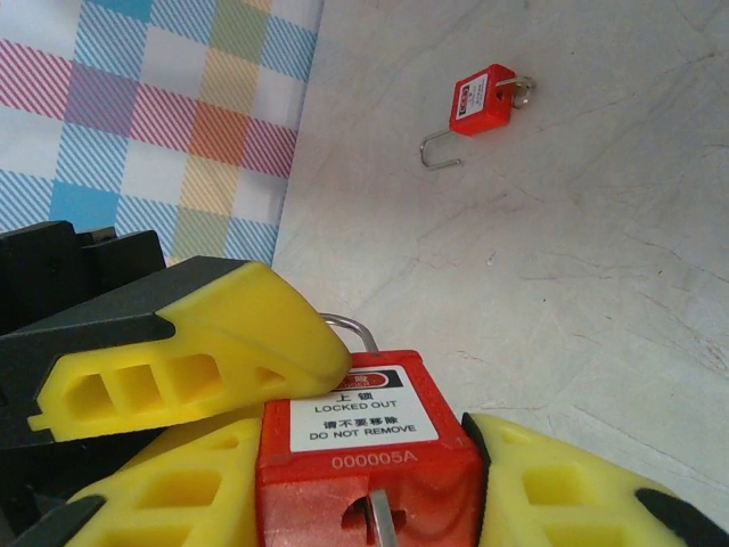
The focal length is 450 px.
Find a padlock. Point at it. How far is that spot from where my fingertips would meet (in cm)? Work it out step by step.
Where the fingertips would meet: at (366, 443), depth ≈ 9.3 cm
Padlock: at (370, 462), depth ≈ 7.3 cm
Ahead = object depth − fingertip depth = 7.3 − 9.3 = -2.0 cm
Right of the fingertips ≈ 0.0 cm
Down from the fingertips ≈ -0.4 cm
Straight-line distance = √(ahead² + right² + down²) = √((-2.0)² + 0.0² + (-0.4)²) = 2.0 cm
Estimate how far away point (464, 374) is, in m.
0.324
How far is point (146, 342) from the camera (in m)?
0.089
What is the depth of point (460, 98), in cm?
34.2
